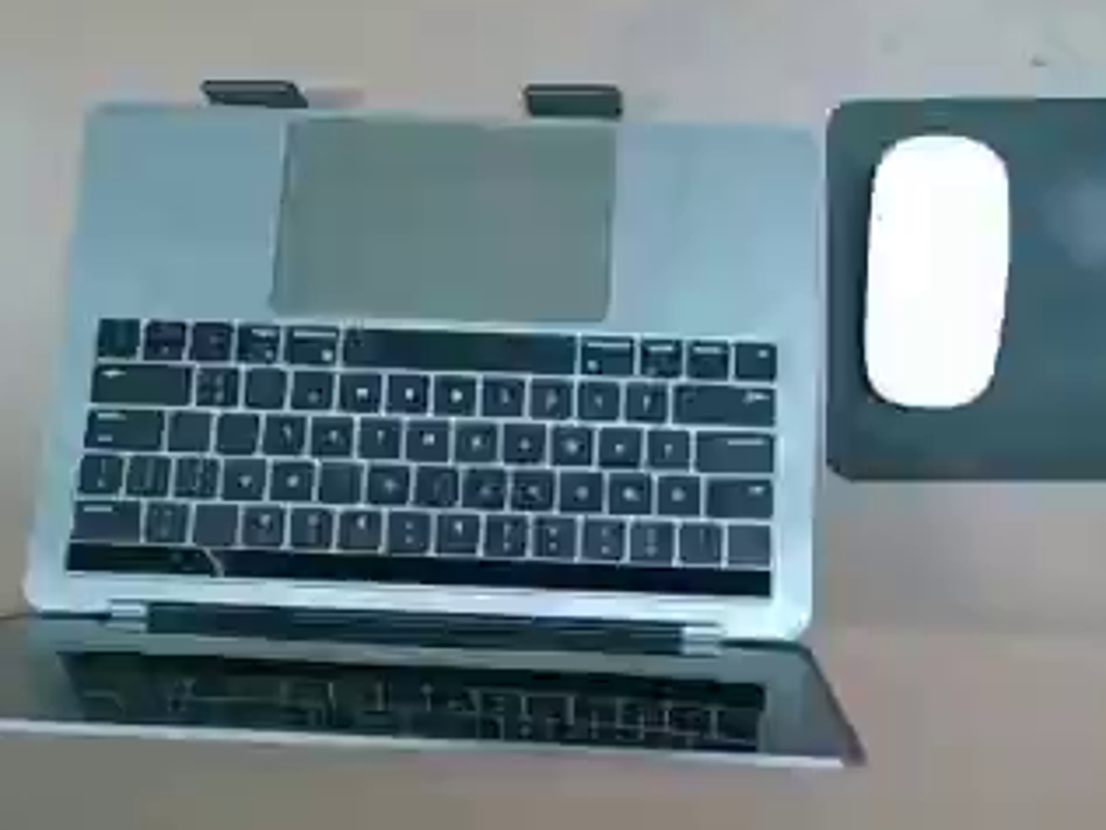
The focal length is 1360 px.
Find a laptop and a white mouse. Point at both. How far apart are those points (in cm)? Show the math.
Laptop: pixel (432, 429), depth: about 53.3 cm
White mouse: pixel (936, 271), depth: about 56.1 cm
Gap in the image plane: about 21.4 cm
Depth gap = 56.1 - 53.3 = 2.8 cm
Distance = sqrt(gap in the image plane^2 + depth gap^2) = sqrt(21.4^2 + 2.8^2) = 21.6 cm
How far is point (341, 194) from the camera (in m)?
0.548
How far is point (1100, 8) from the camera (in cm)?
56.6
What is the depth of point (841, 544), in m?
0.608
